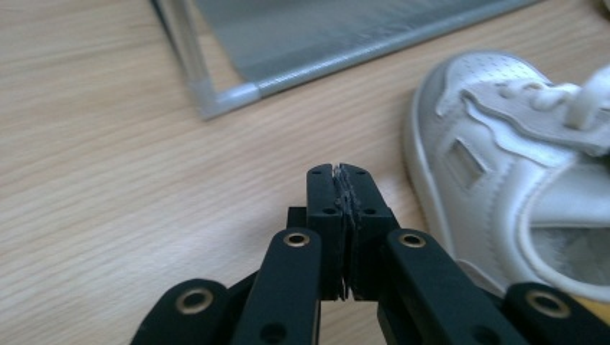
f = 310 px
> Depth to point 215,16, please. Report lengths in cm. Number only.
23.2
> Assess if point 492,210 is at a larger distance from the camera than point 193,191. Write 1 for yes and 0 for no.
0
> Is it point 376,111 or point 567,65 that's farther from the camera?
point 567,65
